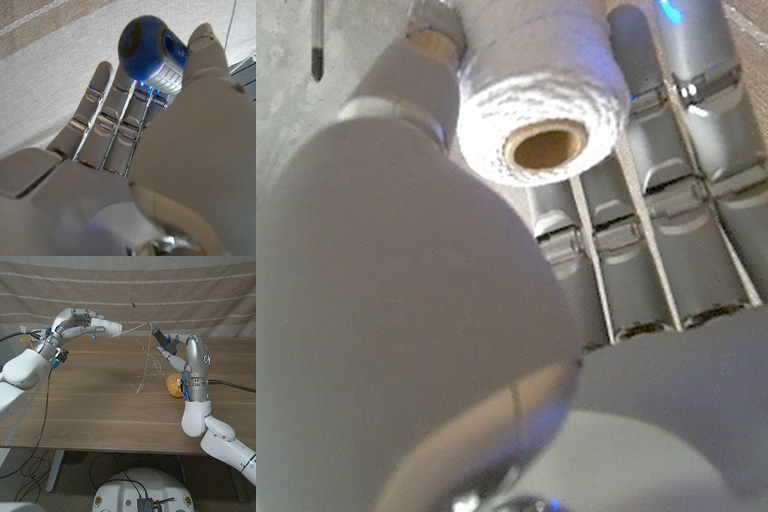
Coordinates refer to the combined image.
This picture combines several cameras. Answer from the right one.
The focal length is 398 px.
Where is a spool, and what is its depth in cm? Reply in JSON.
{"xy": [530, 74], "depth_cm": 10.0}
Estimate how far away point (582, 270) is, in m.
0.13
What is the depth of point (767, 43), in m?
0.47
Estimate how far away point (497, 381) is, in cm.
5.2
